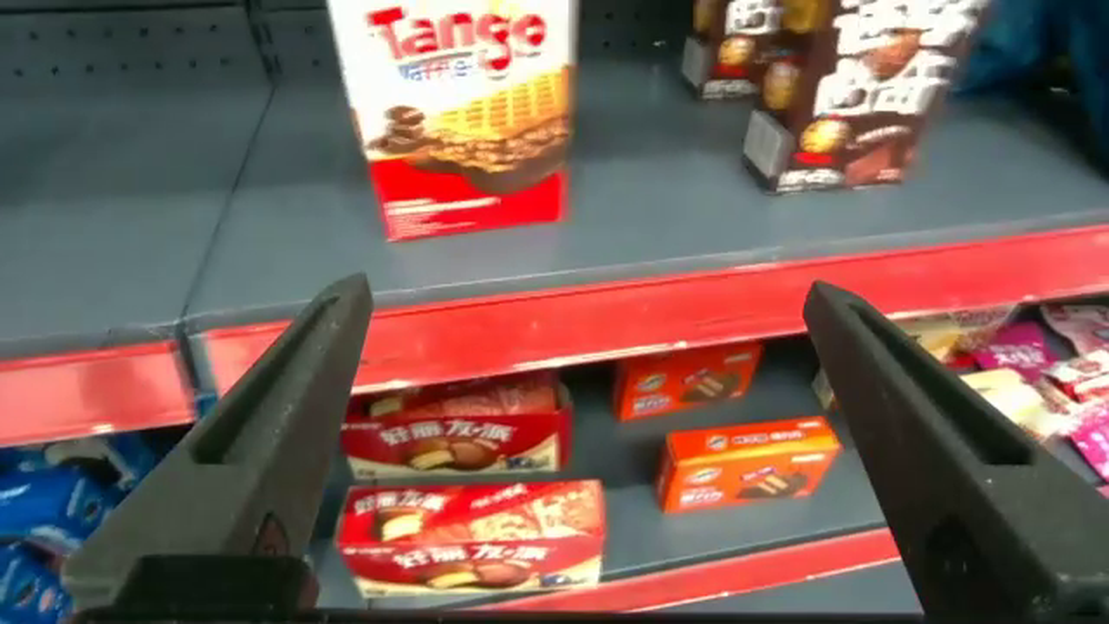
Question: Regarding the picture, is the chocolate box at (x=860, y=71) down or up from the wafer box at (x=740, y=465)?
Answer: Up.

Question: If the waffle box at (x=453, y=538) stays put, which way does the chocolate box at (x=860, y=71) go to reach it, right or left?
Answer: Left.

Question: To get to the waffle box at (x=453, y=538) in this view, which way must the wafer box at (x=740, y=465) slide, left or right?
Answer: Left.

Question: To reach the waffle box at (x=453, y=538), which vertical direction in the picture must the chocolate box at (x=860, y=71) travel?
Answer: Down.

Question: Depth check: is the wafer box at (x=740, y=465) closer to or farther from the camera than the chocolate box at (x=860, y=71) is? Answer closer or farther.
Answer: Farther.

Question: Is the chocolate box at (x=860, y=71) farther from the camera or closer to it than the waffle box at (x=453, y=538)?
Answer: Closer.

